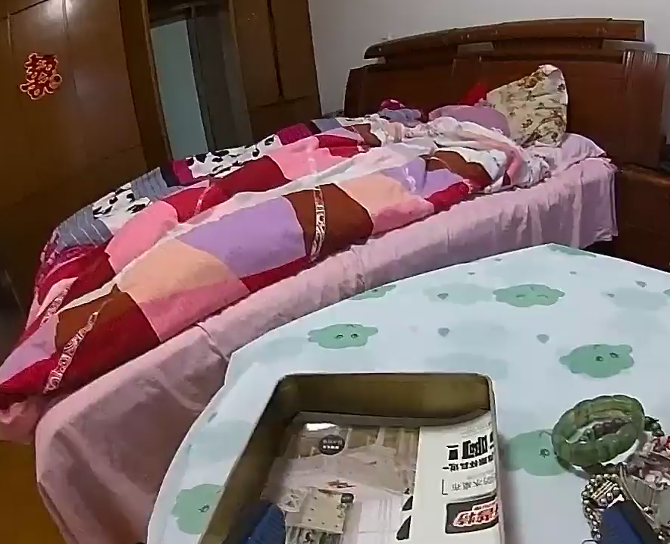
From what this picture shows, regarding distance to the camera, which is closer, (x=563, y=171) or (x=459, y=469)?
(x=459, y=469)

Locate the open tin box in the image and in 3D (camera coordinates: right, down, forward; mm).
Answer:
(376, 525), at (19, 143, 238)

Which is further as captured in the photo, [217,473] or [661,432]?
[217,473]

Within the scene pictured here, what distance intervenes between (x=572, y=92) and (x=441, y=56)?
87.2cm

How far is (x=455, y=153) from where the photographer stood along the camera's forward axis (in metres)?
1.414

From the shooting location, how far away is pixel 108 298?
0.886 m

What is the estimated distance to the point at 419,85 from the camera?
238.1 cm

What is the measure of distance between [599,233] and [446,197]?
0.666 m

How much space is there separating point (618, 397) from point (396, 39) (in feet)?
9.162

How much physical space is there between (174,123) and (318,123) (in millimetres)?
1897

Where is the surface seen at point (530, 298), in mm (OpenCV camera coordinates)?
(191, 23, 432)

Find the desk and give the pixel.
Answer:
[626, 328]

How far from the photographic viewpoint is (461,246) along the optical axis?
1137mm

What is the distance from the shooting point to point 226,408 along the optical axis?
37.2cm

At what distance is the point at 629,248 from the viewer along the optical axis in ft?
4.867

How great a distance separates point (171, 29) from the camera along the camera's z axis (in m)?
3.501

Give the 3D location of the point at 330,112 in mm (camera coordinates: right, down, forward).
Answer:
(-88, -1278, 3593)

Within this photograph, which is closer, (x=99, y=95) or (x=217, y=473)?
(x=217, y=473)

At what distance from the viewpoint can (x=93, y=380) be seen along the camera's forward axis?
0.772 m
